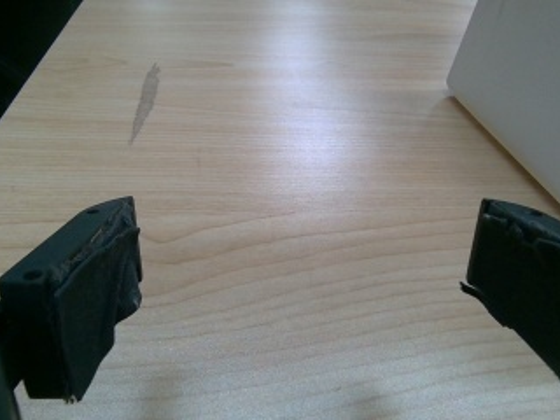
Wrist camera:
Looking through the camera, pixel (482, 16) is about 9.0 inches away.
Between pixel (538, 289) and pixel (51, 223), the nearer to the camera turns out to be pixel (538, 289).
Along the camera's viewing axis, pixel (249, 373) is 4.6 inches out.
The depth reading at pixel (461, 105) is 10.3 inches.
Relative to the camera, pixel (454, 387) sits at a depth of 4.8 inches.
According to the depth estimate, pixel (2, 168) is 6.6 inches from the camera.
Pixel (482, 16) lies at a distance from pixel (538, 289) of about 8.2 inches.
